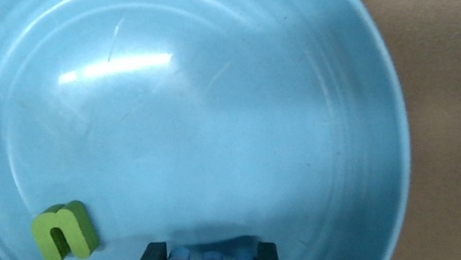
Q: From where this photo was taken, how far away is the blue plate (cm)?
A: 15.1
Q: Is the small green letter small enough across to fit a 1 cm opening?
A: no
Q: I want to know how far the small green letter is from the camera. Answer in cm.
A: 16.1
